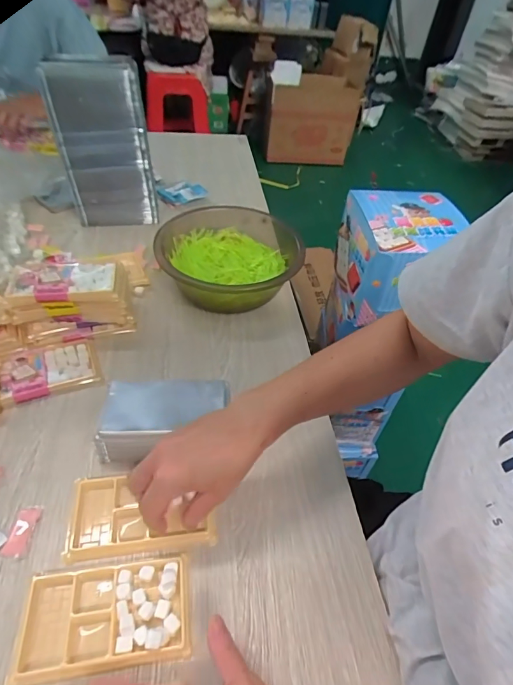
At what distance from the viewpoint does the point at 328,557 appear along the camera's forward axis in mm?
388

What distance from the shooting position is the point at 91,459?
1.452ft

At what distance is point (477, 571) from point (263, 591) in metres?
0.223

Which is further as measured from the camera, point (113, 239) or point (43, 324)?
point (113, 239)

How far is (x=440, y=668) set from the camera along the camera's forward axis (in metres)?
0.300

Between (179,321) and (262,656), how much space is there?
16.08 inches

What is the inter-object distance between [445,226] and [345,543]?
42.8 cm

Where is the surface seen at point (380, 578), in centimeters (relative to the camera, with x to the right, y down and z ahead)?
(11.6, 22.0, 38.0)

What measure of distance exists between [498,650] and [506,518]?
0.214ft

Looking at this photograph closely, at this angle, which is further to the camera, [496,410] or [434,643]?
[434,643]

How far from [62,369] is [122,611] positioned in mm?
291

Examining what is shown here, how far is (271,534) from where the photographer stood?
404 mm

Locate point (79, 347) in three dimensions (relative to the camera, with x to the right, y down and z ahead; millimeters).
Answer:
(-237, 7, 546)

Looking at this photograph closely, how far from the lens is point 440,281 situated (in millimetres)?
319

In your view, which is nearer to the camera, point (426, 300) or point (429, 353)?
point (426, 300)

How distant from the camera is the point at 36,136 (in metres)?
1.095

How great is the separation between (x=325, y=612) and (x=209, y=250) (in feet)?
1.720

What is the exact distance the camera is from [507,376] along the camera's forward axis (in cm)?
22.3

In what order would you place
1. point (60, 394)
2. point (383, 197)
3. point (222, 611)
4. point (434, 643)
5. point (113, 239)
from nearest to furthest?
1. point (434, 643)
2. point (222, 611)
3. point (60, 394)
4. point (383, 197)
5. point (113, 239)

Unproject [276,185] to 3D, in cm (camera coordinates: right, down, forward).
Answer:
(13.0, -99.6, 259.8)

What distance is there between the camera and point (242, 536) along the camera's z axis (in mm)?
400

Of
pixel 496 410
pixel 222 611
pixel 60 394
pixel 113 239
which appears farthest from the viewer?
pixel 113 239

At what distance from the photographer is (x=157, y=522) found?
1.165 feet
